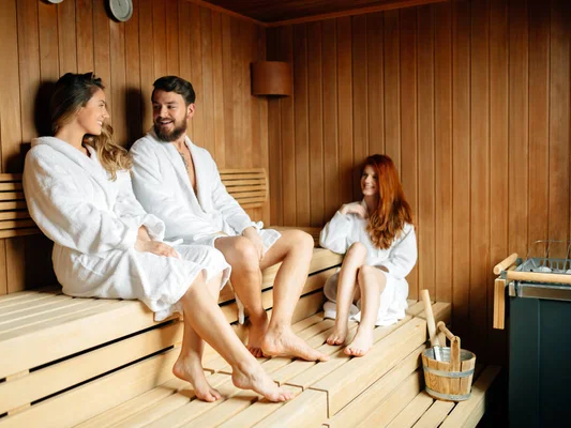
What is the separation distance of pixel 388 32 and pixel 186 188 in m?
1.58

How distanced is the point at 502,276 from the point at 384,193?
818mm

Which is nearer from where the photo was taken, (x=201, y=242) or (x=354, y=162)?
(x=201, y=242)

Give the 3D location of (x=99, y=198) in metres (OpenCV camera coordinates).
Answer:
(-0.75, -0.06, 2.49)

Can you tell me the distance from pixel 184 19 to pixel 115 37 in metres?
0.54

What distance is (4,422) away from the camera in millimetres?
1752

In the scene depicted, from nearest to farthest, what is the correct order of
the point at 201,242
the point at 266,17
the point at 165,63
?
1. the point at 201,242
2. the point at 165,63
3. the point at 266,17

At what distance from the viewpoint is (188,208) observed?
2963mm

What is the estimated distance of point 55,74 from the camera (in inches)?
105

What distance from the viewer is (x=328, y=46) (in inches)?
151

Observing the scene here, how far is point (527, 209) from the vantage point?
131 inches

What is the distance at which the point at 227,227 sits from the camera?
121 inches

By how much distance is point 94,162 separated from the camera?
101 inches

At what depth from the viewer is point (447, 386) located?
2.87 m

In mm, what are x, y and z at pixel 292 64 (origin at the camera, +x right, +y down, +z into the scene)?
(48, -955, 3981)

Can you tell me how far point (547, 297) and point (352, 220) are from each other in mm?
1152

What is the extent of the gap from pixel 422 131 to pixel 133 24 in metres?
1.69

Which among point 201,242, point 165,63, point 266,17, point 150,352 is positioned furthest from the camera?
point 266,17

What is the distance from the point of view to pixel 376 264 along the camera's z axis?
134 inches

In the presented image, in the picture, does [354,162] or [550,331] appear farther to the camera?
[354,162]

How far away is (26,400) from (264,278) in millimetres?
1296

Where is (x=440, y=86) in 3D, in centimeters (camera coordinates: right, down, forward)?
(88, -72, 352)

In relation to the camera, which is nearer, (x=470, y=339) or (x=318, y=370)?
(x=318, y=370)
